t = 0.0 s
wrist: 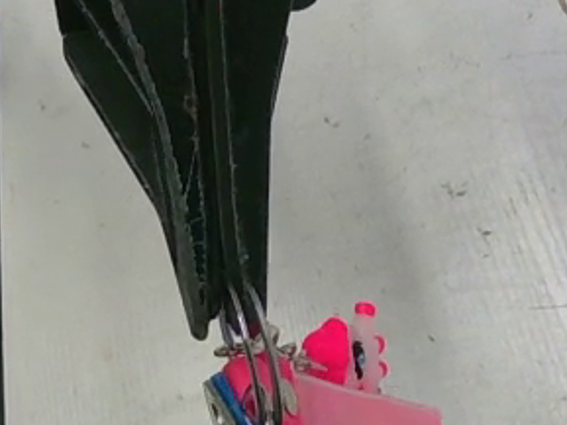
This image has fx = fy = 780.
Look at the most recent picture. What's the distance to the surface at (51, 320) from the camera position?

0.436 metres.

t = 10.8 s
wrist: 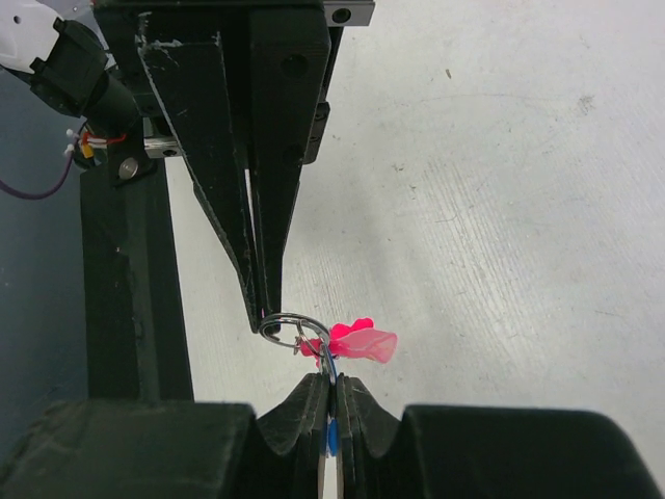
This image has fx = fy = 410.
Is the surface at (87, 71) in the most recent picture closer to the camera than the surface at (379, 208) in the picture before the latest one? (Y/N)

N.

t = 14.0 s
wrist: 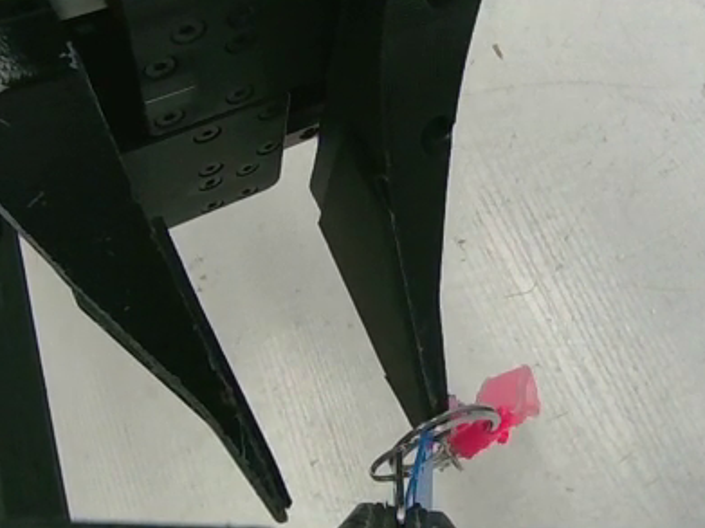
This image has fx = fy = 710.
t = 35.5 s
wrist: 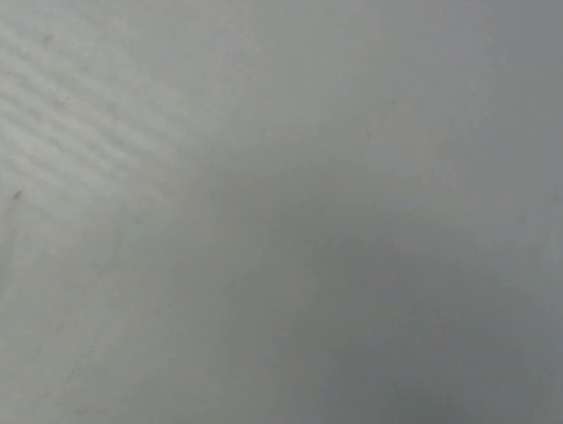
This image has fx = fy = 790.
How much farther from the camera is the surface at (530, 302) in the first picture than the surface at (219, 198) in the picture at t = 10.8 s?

0.189 metres.

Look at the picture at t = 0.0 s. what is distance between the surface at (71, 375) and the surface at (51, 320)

0.037 metres.

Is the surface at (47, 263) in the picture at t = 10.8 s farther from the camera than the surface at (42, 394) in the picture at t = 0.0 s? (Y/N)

Y.

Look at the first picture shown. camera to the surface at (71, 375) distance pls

0.417 metres.

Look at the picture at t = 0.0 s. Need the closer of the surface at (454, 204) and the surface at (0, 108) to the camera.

The surface at (454, 204).

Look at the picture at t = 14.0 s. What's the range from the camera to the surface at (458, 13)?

0.115 metres.

